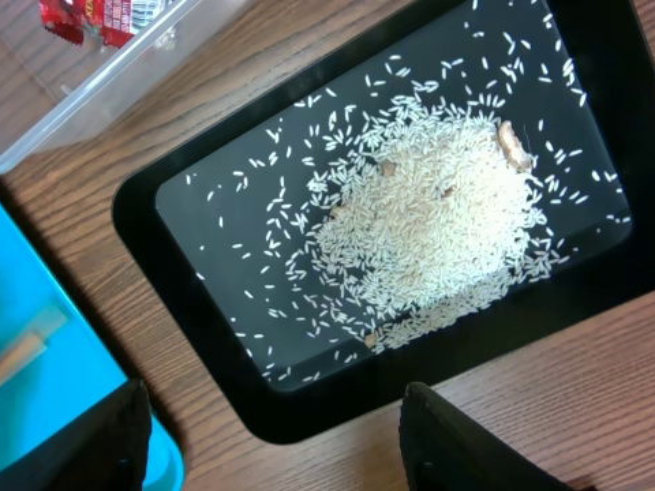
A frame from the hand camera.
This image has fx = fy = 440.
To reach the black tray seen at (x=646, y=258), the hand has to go right.
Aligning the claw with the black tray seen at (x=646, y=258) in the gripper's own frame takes 215 mm to the right and 42 mm down.
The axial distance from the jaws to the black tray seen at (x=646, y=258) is 157 mm.
